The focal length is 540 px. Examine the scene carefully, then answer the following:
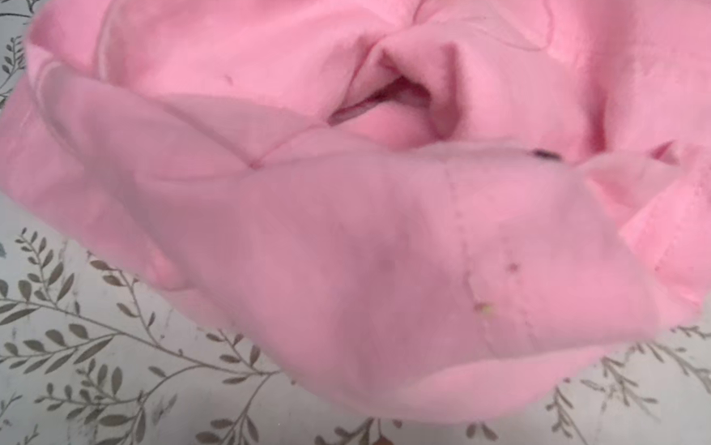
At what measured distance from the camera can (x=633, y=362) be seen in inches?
5.99

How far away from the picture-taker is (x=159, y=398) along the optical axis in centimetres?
15.3

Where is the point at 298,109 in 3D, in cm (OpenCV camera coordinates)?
(-1.6, -2.8, 14.6)

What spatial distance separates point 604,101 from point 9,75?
25.4cm

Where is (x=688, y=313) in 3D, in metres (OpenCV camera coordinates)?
(0.088, 0.023, 0.153)

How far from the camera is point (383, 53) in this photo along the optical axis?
153 millimetres

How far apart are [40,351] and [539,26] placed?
0.18 meters

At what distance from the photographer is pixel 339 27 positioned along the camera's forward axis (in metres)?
0.15

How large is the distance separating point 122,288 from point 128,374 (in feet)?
0.10

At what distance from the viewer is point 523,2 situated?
0.17 m

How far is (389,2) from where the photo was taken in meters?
0.15

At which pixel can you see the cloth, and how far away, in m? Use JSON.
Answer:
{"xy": [381, 121], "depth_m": 0.156}

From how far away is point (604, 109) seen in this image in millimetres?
151

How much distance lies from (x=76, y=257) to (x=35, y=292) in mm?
17

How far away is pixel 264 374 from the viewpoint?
0.512 feet
